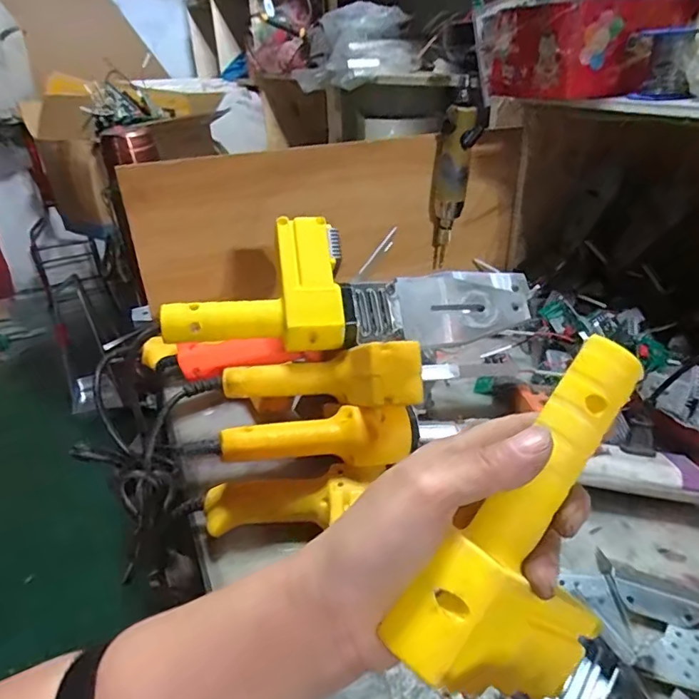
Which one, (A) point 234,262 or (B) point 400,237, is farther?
(B) point 400,237

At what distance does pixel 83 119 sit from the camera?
3.465 feet

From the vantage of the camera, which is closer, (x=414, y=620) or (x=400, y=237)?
(x=414, y=620)

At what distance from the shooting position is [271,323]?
1.389ft

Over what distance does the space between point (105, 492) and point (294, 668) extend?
5.133 feet

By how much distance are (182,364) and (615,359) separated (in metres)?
0.374

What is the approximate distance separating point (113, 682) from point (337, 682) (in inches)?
3.66

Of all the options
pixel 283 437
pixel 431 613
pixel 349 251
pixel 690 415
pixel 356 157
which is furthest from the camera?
pixel 349 251

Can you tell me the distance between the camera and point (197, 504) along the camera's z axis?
0.422 metres

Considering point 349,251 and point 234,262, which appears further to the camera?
point 349,251

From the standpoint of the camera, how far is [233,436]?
1.272ft

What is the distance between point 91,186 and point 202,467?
0.940m

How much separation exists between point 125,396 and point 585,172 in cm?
71.0

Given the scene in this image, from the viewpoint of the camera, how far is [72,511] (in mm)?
1501

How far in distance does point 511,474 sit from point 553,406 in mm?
36

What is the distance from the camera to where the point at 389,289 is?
1.507 feet

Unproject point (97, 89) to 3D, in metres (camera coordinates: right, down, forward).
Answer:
(-0.539, -0.556, 1.069)

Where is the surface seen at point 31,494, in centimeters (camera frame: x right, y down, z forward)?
(-95.3, 43.5, 149.9)

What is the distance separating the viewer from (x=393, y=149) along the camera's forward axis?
2.109ft

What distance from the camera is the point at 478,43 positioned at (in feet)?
2.022

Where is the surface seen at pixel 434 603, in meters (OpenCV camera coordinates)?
(0.032, 0.094, 0.185)

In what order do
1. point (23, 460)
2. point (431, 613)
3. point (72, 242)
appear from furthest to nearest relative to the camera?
point (72, 242) > point (23, 460) > point (431, 613)

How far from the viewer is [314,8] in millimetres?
1170
